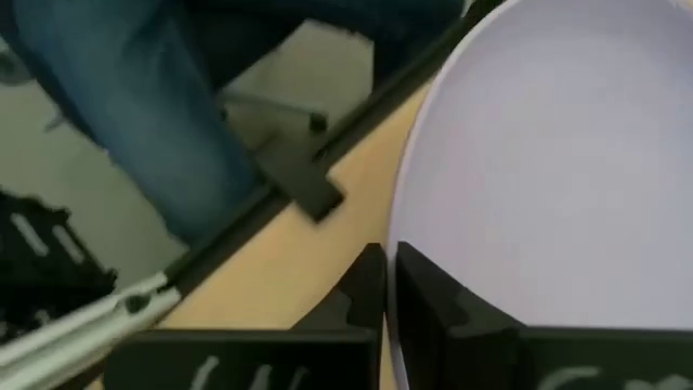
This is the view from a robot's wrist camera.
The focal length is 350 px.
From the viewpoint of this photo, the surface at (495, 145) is 14 cm away.
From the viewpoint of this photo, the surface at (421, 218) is 12 cm away.
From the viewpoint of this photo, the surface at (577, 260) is 15 cm away.
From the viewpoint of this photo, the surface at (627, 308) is 16 cm away.
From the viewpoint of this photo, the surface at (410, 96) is 23 cm away.
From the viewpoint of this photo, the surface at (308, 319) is 6 cm away.
